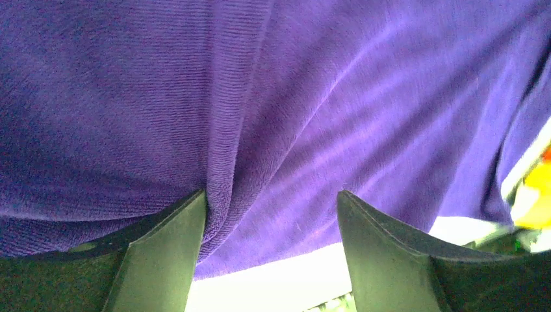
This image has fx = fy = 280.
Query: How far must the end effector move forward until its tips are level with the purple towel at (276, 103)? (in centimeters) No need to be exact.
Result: 3
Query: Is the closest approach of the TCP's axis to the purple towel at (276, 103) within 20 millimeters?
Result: no
